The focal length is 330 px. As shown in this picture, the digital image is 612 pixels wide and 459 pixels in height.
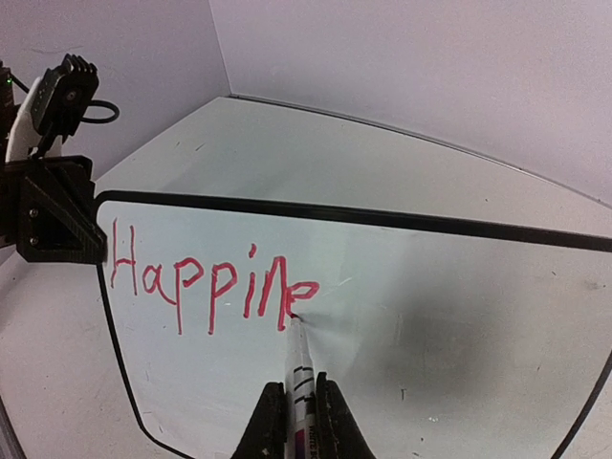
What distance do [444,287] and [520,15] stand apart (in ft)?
1.455

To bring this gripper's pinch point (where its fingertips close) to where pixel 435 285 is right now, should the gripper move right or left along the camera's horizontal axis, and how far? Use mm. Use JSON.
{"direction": "right", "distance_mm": 51}

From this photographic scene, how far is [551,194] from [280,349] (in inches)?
18.11

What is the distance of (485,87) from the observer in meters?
0.420

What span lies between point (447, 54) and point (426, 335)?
0.469 metres

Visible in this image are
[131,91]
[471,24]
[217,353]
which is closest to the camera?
[217,353]

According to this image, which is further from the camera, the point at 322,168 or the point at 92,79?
the point at 322,168

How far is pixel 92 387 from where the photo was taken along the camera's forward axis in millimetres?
279

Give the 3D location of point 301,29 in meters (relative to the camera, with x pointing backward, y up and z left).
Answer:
(-0.549, 0.384, -0.005)

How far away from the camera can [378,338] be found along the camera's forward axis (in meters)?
0.133

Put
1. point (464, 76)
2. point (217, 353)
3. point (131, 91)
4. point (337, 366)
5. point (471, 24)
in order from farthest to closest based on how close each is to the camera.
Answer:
point (131, 91) > point (464, 76) > point (471, 24) > point (217, 353) > point (337, 366)

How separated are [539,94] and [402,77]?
232mm

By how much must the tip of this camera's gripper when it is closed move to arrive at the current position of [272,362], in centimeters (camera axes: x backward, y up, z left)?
(-6.1, -1.5, 1.6)

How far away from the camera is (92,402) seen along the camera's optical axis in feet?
0.879

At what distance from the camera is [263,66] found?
0.669 metres

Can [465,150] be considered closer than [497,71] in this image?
No

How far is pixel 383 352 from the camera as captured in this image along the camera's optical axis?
134 mm

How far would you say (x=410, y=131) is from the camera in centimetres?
56.4

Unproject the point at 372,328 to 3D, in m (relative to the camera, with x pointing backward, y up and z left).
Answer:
(-0.133, -0.041, -0.031)

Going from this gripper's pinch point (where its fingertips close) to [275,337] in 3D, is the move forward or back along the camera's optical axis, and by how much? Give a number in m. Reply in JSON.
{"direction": "forward", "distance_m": 0.057}

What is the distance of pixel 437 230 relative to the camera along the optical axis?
0.381ft

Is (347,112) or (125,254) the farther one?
(347,112)

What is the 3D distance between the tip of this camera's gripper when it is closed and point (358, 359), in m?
0.051

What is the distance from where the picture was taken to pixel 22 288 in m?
0.391

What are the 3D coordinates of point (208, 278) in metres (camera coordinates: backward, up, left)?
(-0.156, -0.024, 0.044)

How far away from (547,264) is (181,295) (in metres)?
0.172

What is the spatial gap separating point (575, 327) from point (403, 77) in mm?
504
